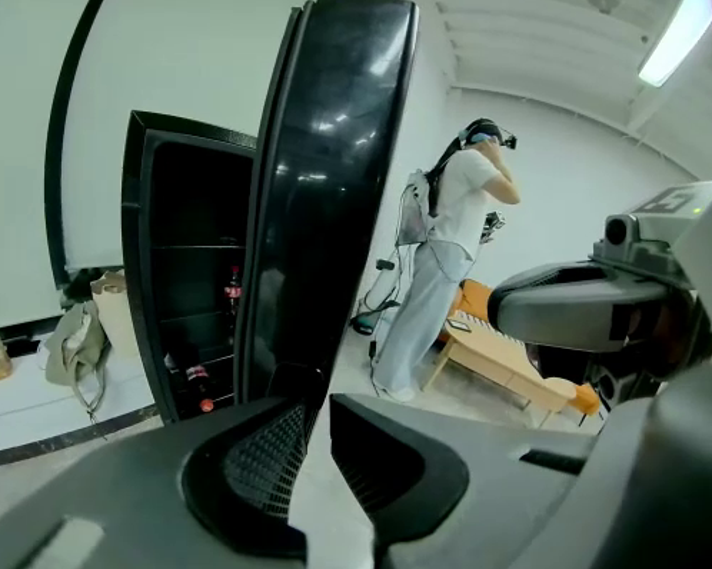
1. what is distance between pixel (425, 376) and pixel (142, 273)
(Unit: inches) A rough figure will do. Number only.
68
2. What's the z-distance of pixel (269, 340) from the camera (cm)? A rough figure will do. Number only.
10
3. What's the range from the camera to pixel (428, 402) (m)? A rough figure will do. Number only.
1.35
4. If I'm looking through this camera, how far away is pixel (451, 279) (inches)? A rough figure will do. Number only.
43
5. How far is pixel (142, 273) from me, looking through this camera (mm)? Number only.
194
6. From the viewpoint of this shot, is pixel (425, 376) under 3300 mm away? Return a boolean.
True
